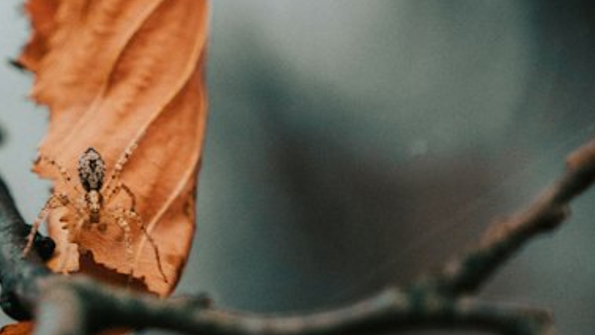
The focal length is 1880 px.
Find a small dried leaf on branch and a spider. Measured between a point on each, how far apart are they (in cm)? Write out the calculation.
Small dried leaf on branch: at (111, 75), depth ≈ 14.9 cm
Spider: at (93, 209), depth ≈ 14.0 cm
Gap in the image plane ≈ 1.1 cm
Depth gap = 14.9 - 14.0 = 0.9 cm
Total distance = √(gap in the image plane² + depth gap²) = √(1.1² + 0.9²) = 1.4 cm
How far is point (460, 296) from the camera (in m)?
0.113
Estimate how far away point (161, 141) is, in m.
0.146
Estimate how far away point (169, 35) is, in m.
0.150
